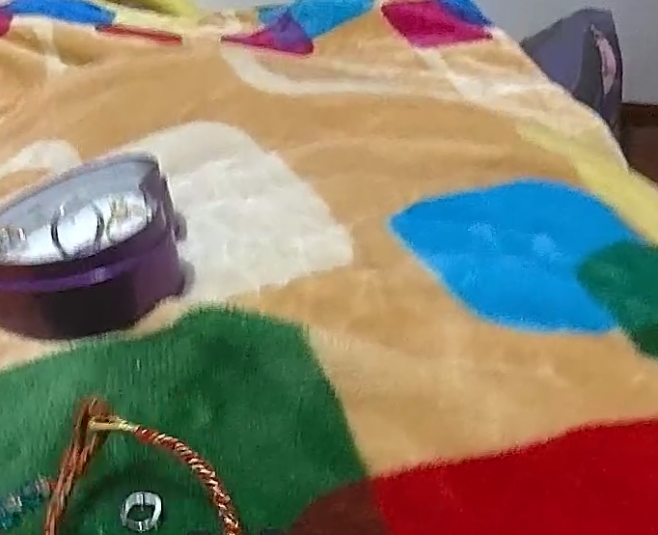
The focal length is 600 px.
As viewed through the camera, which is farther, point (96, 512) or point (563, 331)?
point (563, 331)

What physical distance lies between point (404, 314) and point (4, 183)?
26.2cm

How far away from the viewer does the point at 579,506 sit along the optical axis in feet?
0.420

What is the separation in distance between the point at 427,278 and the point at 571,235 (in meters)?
0.071

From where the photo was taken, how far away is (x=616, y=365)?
16.7 cm

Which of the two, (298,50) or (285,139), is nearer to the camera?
(285,139)

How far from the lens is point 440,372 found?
0.163m

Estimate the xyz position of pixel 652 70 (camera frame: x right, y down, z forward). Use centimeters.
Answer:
(99.7, -64.9, 156.8)

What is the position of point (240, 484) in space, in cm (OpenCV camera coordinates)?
(-2.2, 5.5, 14.3)

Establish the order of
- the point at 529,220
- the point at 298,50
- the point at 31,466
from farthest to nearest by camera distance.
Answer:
the point at 298,50 → the point at 529,220 → the point at 31,466

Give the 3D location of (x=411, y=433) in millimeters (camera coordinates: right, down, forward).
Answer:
(22, 42, 149)

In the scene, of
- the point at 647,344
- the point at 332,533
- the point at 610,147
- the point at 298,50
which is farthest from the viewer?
the point at 298,50

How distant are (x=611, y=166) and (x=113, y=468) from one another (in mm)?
278

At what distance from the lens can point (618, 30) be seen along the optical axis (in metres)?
1.495

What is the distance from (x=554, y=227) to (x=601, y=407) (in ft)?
0.337

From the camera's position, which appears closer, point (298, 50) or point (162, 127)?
point (162, 127)

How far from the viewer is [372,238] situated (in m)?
0.237

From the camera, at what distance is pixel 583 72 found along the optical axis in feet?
4.184

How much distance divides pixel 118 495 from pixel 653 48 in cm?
189.4

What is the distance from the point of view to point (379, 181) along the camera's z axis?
10.74 inches

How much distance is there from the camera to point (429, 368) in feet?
0.539

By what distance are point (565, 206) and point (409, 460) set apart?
156mm

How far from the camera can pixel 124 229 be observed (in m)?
0.202
